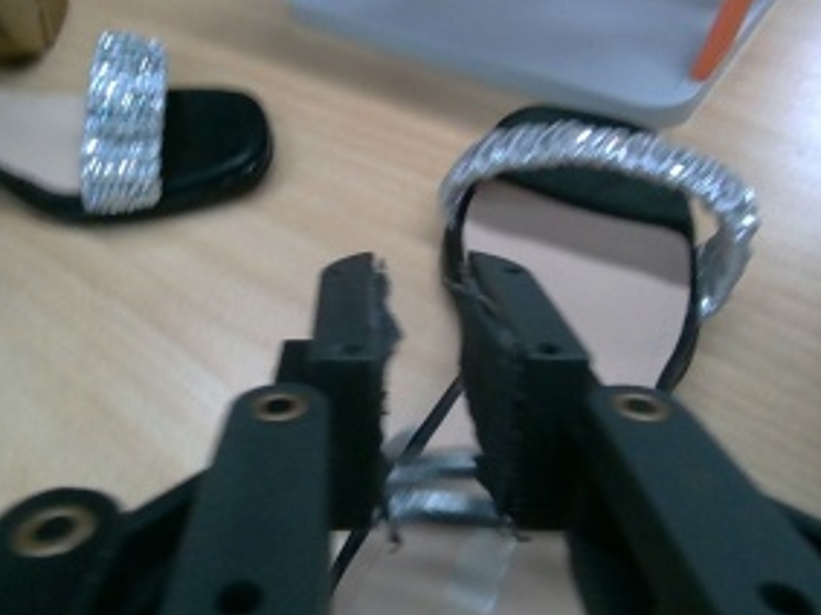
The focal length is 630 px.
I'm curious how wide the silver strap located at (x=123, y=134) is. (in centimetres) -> 2.9 cm.
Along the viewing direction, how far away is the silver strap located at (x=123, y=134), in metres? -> 0.248 m.
